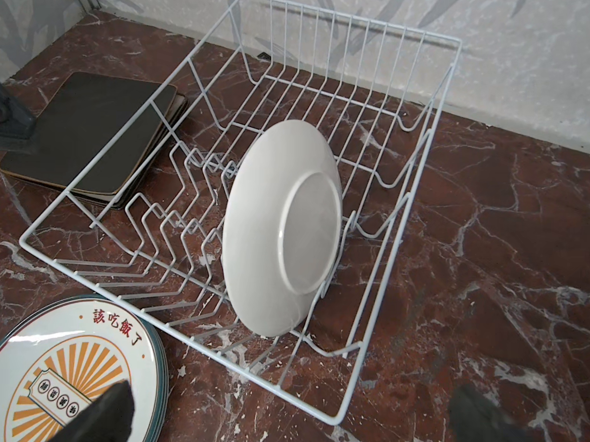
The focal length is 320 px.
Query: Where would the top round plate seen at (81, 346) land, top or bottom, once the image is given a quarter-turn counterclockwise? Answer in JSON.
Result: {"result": "bottom"}
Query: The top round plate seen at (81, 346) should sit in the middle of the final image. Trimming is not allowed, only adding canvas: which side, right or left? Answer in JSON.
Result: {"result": "left"}
